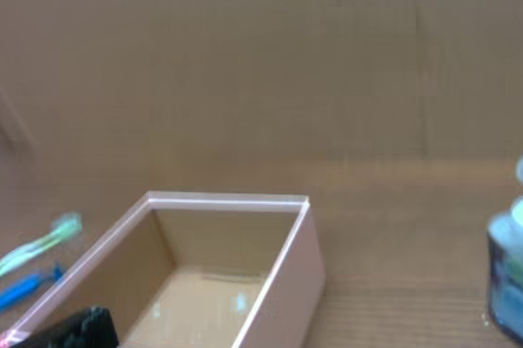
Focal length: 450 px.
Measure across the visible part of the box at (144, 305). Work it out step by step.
Actual size ≈ 23.7 cm
Opposite edges: (34, 305), (315, 305)
Size in the image = 315 − 34 = 281 px
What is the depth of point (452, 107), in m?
0.607
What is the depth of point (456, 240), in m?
0.500
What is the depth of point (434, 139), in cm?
64.0
